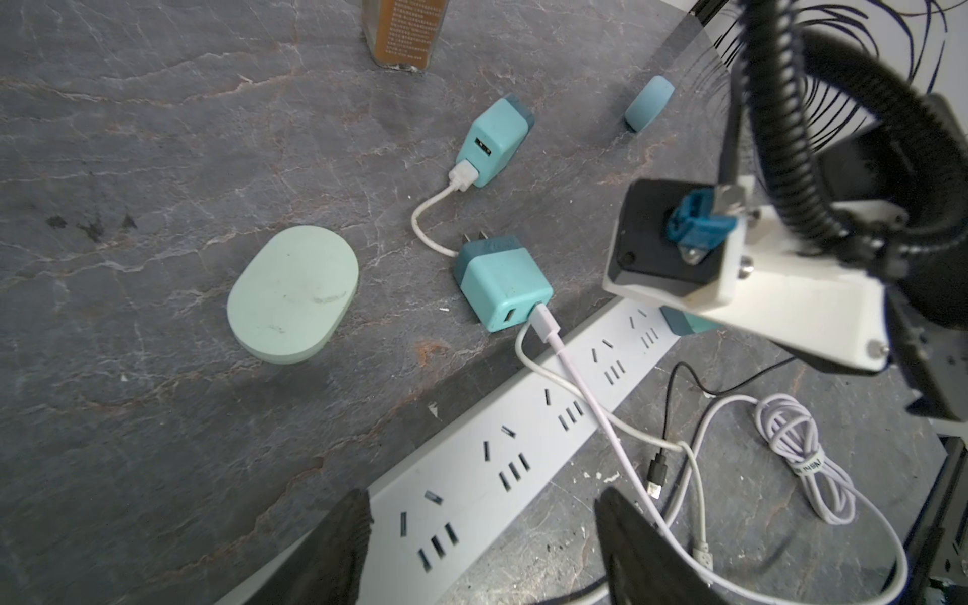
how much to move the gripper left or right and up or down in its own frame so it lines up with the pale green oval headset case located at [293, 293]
Move 7.8 cm to the left and 2.9 cm up.
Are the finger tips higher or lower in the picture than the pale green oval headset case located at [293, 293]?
The finger tips are lower in the picture.
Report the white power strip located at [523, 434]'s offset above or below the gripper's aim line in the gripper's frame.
The TCP, moving up or down in the gripper's frame to center on the white power strip located at [523, 434], needs to go 3.3 cm down.
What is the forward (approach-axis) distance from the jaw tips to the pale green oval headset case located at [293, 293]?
6.6 cm in the pointing direction.
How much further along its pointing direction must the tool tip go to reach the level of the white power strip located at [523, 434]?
Around 5.3 cm forward.
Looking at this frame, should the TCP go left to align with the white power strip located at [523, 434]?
No.
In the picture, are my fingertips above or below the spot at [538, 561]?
The fingertips appear above the spot at [538, 561] in the picture.
